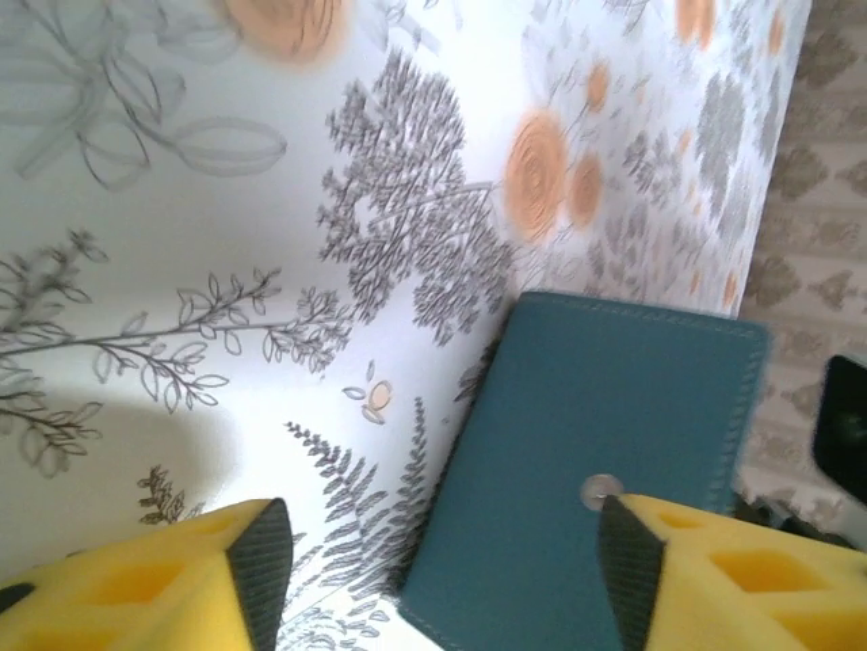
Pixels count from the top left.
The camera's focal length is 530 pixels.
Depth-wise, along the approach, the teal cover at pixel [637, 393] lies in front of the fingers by 5.0 cm.
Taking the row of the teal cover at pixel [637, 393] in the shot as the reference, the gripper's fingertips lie below it.
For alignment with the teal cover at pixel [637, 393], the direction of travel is right.
